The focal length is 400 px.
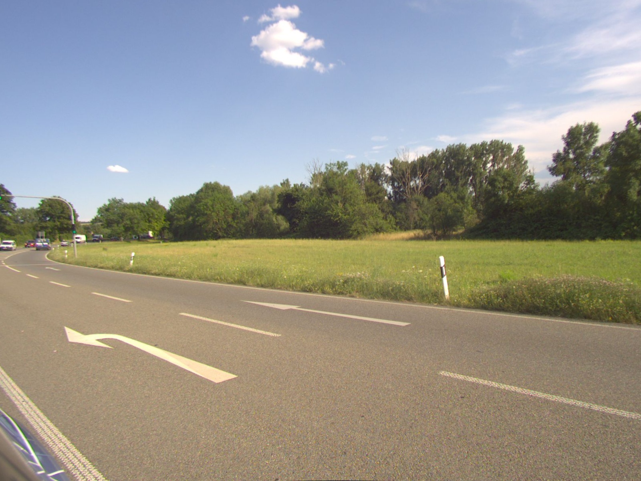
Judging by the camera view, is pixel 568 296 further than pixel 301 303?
No

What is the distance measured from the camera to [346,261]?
19477 millimetres

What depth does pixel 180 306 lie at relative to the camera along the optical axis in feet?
32.3

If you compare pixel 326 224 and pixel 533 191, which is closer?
pixel 533 191

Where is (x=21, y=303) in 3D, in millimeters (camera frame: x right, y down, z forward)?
(-7907, 1626, 11032)

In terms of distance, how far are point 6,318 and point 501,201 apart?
4262 cm

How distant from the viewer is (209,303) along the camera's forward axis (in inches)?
389

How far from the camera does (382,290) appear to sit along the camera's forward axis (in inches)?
406

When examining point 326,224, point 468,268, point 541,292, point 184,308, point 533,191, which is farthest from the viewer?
point 326,224

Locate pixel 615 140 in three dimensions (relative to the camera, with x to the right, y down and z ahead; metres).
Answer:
(26.26, -8.69, 34.30)

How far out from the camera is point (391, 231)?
6896cm

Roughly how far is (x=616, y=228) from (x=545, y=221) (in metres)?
5.88

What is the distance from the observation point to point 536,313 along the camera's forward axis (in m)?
7.32

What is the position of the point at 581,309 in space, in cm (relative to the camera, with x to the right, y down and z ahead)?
(472, 120, 700)

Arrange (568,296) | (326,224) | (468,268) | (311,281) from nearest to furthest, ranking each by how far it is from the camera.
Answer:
1. (568,296)
2. (311,281)
3. (468,268)
4. (326,224)

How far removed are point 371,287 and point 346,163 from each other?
58082 millimetres

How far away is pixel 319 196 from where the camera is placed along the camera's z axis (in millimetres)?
76668

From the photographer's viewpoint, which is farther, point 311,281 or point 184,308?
point 311,281

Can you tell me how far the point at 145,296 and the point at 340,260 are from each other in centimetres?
1134

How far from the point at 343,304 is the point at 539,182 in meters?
36.5

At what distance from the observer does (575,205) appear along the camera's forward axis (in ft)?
119

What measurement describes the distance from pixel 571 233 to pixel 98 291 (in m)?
38.1

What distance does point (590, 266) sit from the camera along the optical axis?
13268mm
